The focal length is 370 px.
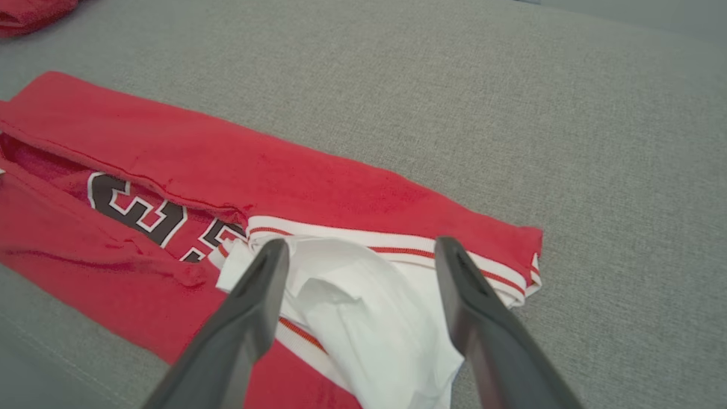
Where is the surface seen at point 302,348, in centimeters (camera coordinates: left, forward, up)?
(3.4, 20.2, -8.0)

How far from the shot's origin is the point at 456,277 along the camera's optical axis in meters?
0.093

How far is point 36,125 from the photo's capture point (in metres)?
0.270

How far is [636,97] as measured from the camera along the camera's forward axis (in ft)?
0.988

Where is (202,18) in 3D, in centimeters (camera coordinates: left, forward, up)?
(16.9, 38.6, 19.6)

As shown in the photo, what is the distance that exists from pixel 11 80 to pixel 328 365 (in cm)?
43.4

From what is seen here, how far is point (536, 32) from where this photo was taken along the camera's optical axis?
0.358 metres

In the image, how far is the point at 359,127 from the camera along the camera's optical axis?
28.8 centimetres

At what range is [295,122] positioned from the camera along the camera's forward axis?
0.964 ft

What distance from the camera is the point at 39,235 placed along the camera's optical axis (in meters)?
0.247

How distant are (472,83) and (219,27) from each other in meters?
0.257

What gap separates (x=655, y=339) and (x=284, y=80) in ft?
1.038

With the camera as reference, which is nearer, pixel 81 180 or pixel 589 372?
pixel 589 372

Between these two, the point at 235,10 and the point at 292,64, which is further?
the point at 235,10

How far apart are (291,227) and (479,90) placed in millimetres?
195

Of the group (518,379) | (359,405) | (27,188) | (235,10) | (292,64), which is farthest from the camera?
(235,10)

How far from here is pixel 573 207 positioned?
0.244 metres

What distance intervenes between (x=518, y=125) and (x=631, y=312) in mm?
147

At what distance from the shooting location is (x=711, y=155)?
0.267 metres

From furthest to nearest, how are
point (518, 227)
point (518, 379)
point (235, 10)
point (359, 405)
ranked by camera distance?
1. point (235, 10)
2. point (518, 227)
3. point (359, 405)
4. point (518, 379)

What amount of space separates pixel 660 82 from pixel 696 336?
0.712ft

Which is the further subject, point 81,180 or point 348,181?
point 81,180

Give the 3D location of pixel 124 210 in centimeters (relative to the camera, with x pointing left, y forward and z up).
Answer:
(17.5, 26.3, -0.4)
